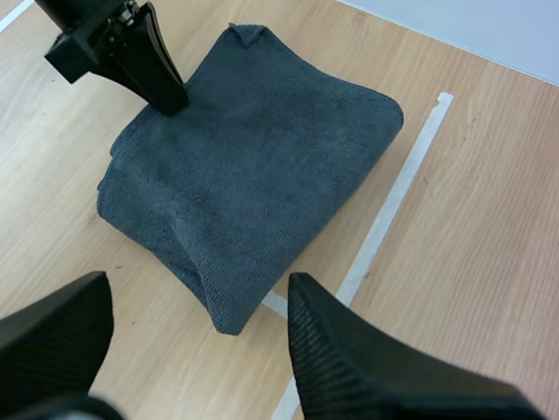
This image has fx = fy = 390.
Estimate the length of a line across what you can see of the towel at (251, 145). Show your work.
Actual size ≈ 20.6 cm
Edge pixels: (159, 259), (314, 68)
Apparent size = √((314 − 159)² + (259 − 68)²) = 246 px
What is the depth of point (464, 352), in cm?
26.8
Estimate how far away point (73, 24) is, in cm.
22.9
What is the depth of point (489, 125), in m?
0.34
